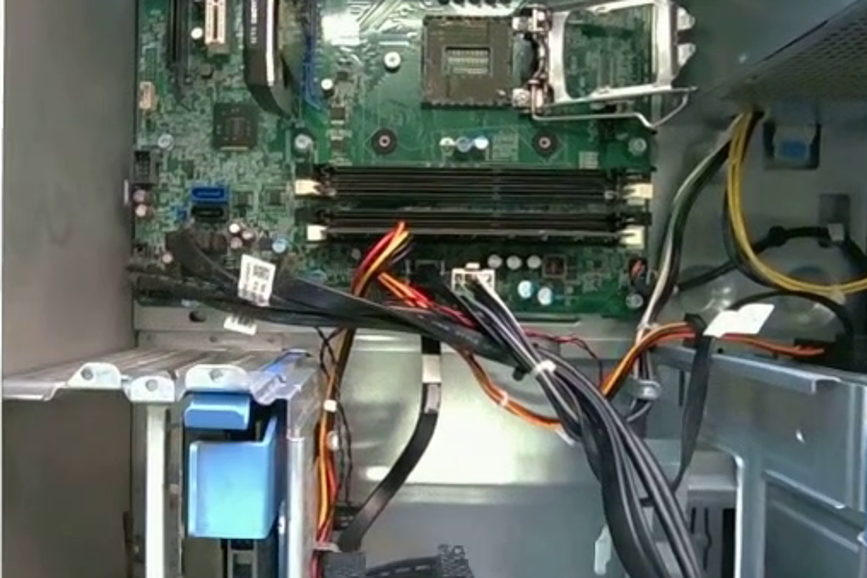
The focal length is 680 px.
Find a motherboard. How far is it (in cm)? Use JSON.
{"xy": [448, 60], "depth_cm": 31.8}
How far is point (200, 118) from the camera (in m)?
0.325
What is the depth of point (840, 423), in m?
0.183
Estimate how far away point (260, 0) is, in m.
0.253
